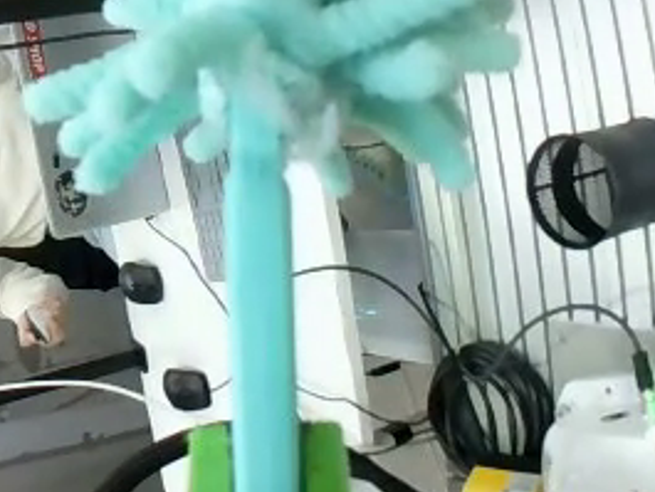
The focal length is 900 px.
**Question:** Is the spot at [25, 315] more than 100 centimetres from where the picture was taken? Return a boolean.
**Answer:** True

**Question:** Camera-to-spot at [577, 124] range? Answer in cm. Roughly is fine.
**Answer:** 70 centimetres

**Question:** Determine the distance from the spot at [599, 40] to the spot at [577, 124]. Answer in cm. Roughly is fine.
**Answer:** 7 centimetres

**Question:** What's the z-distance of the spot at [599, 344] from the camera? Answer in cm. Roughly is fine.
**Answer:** 72 centimetres

